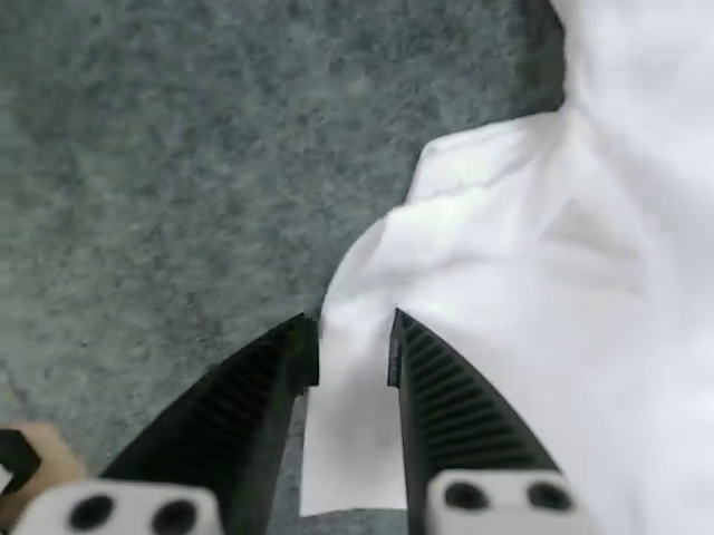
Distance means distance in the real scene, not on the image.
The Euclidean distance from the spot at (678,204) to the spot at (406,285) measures 63 millimeters.
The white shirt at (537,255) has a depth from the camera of 117 millimeters.
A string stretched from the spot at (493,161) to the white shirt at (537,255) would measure 24 millimeters.
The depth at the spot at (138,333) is 130 millimeters.
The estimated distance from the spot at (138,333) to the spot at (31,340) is 28 millimeters.
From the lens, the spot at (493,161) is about 112 millimeters away.
